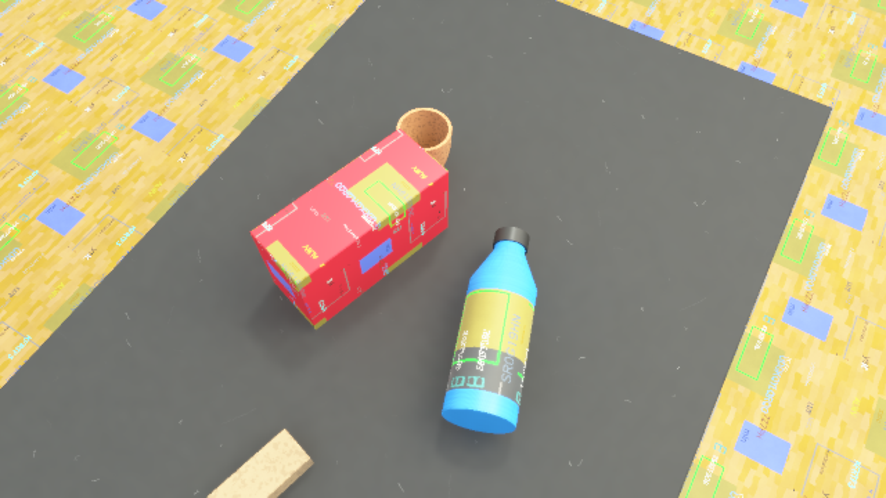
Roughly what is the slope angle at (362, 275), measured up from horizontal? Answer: 90 deg.
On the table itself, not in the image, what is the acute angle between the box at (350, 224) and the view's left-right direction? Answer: 42 deg.
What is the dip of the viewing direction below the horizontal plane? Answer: 61 deg.
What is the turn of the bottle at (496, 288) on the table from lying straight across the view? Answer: 78 deg.
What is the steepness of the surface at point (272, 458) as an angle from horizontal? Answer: 0 deg.
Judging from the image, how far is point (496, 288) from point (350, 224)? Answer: 12.3 centimeters.
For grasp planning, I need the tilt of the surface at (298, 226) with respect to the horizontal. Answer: 0 deg.
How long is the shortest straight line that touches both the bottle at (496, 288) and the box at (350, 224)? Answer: 4.6 centimeters.
